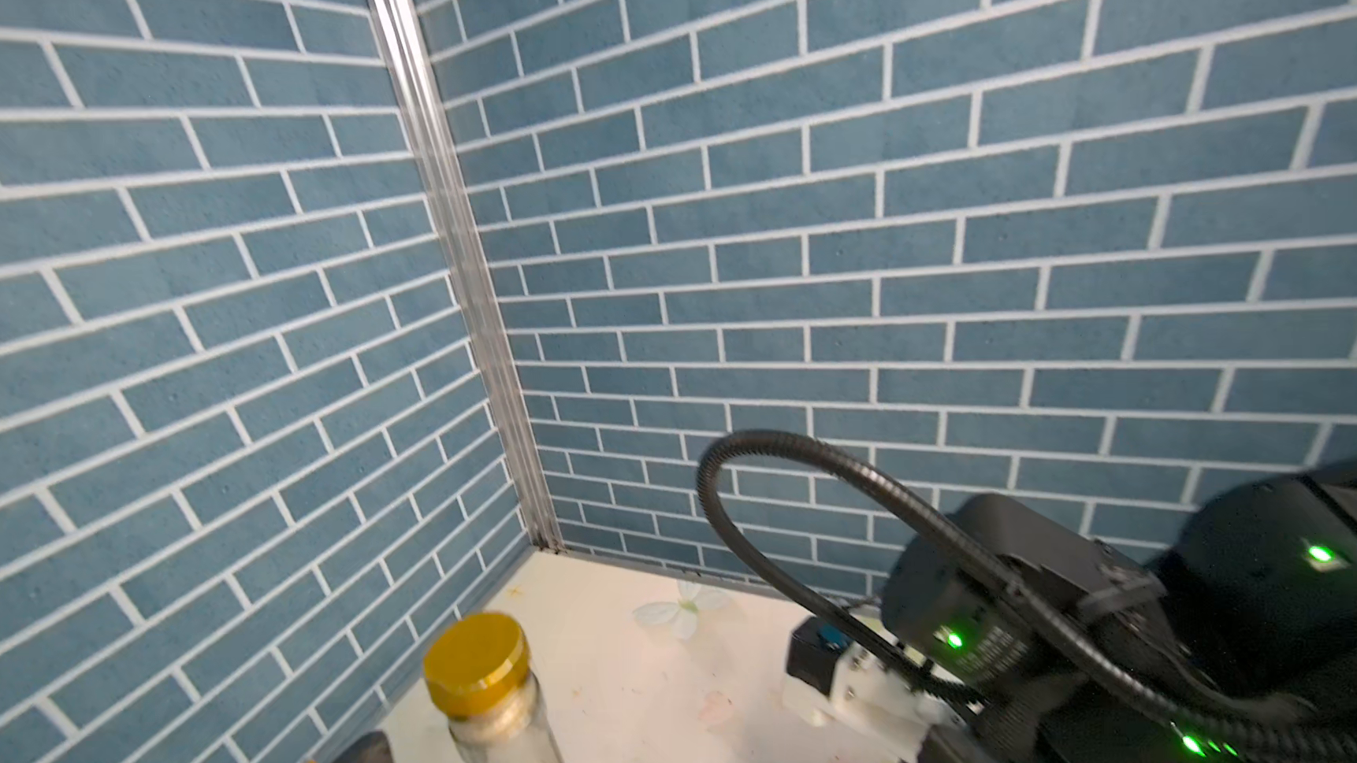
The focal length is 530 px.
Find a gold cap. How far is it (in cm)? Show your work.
Location: (477, 662)
Endpoints: (450, 627), (503, 700)
Span in pixels = sqrt((503 - 450)**2 + (700 - 627)**2) = 90 px
Real span ~ 2.7 cm
Distance = focal length * real span / span in pixels = 530 * 2.7 / 90 = 15.9 cm
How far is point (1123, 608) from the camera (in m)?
0.186
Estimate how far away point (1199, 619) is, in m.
0.196
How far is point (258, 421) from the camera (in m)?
0.479
